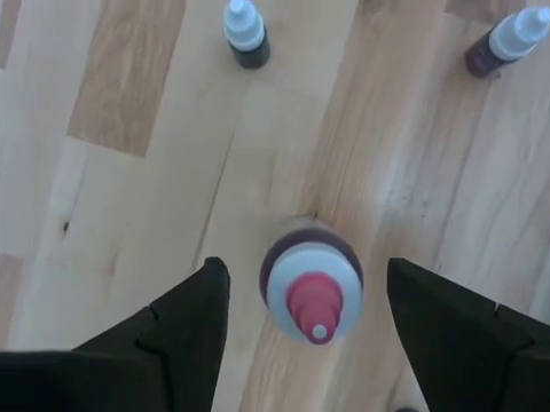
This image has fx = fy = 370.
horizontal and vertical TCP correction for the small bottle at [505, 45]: right: 8.9 cm, then up: 6.6 cm
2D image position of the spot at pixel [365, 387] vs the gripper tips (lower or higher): lower
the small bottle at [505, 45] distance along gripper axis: 7.8 cm
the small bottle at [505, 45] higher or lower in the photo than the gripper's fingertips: higher
